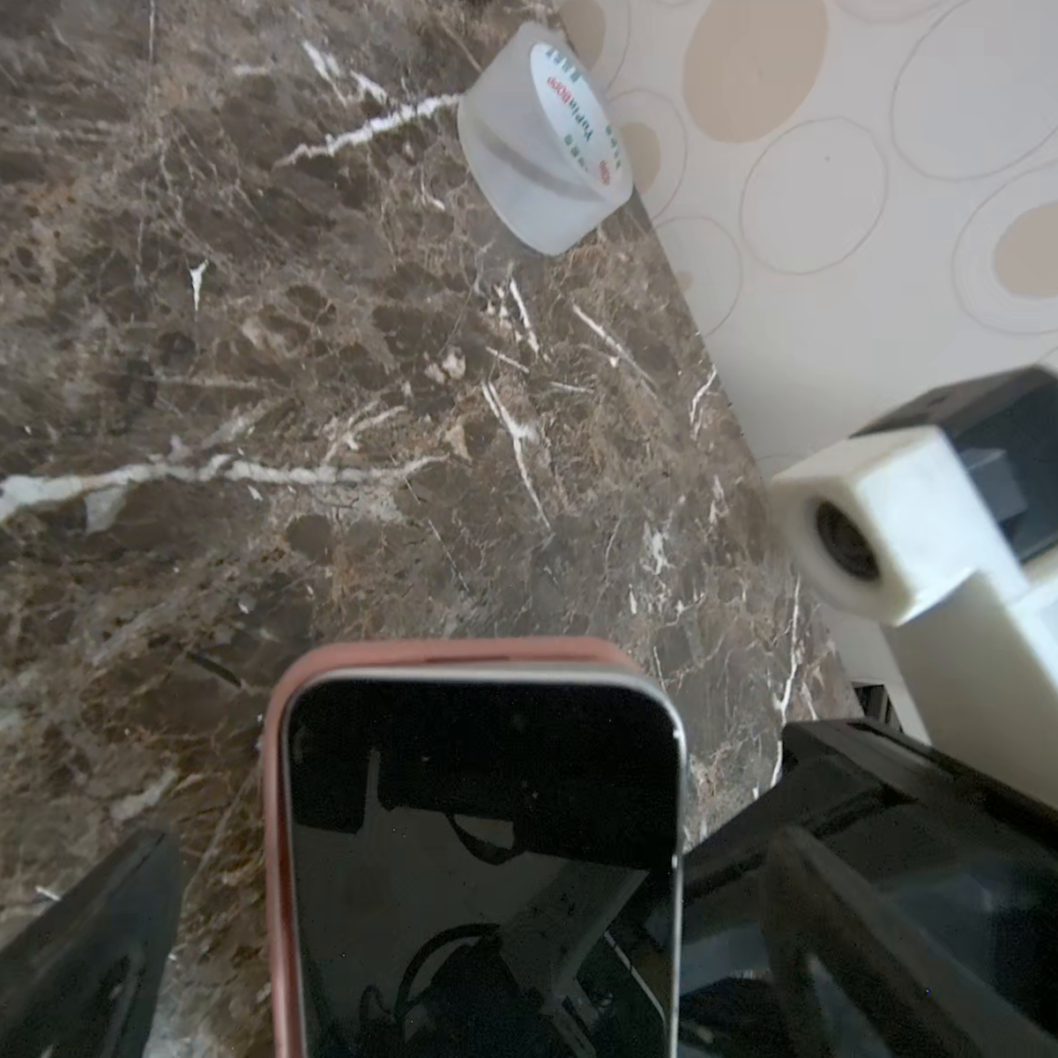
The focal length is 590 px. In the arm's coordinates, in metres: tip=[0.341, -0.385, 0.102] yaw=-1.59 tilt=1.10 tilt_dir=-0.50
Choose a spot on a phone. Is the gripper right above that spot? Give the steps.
Phone: at (538, 743)
Spot straight below the gripper: (444, 861)
Gap right in the picture ≈ 0.007 m
Gap up in the picture ≈ 0.017 m
Picture right, in the arm's axes = (cos(yaw), sin(yaw)) = (cos(-1.59), sin(-1.59)) = (-0.019, -1.000)
Picture up, in the arm's axes = (-sin(yaw), cos(yaw)) = (1.000, -0.019)
Move = gap right · picture right + gap up · picture up = 0.007 · (-0.019, -1.000) + 0.017 · (1.000, -0.019) = (0.017, -0.007) m
Goal = tip + move = (0.341, -0.385) + (0.017, -0.007) = (0.358, -0.392) m
Distance to move = √(0.017² + (-0.007)²) = 0.018 m
Lined up (within 0.02 m)? 0.018 < 0.02, so yes
